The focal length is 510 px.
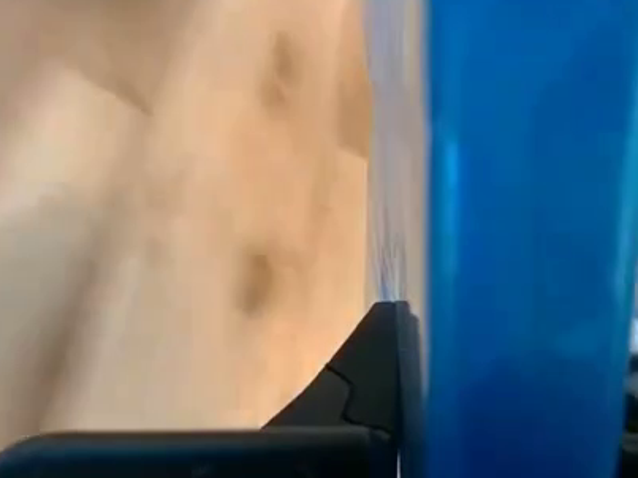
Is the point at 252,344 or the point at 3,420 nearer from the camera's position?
the point at 3,420

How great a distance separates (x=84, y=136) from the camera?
0.660ft

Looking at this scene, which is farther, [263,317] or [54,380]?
[263,317]

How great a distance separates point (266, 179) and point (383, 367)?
186 mm

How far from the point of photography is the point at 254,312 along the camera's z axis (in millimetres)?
231

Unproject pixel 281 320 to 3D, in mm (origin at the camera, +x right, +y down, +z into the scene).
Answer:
(-17, 38, 239)

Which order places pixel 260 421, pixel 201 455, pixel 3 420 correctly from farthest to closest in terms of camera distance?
pixel 260 421 → pixel 3 420 → pixel 201 455

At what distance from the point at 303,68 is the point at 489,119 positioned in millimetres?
252

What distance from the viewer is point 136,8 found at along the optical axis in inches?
8.90

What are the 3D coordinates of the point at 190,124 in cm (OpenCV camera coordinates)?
(-5.5, -5.0, 23.1)

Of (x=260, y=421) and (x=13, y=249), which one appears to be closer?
(x=13, y=249)

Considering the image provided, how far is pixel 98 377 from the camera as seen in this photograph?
0.186 m

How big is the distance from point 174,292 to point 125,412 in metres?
0.047

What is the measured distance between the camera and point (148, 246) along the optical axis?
207mm

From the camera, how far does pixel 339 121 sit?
0.293m

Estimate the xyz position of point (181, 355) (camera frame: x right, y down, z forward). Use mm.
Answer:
(-53, 45, 206)

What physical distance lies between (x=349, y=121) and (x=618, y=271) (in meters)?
0.263

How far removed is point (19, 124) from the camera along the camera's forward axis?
18.8 centimetres

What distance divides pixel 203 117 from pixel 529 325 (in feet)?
0.690

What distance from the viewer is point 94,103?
20.6 centimetres

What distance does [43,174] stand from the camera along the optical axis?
18.9 centimetres

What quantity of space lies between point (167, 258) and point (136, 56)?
0.281 ft

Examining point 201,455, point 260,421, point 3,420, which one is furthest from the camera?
point 260,421
